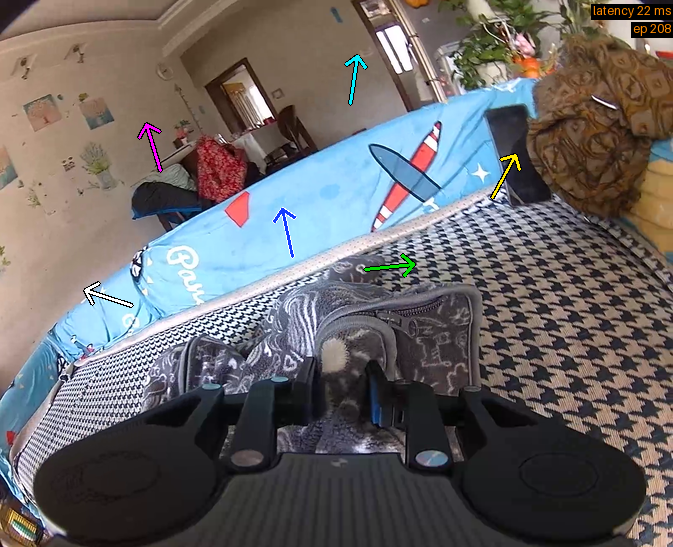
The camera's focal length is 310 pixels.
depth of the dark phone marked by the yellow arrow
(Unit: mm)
394 millimetres.
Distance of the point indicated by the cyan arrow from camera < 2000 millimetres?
No.
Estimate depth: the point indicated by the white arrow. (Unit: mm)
1624 millimetres.
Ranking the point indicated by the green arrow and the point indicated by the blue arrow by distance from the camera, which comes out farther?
The point indicated by the blue arrow.
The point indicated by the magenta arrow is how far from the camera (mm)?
2267 millimetres.
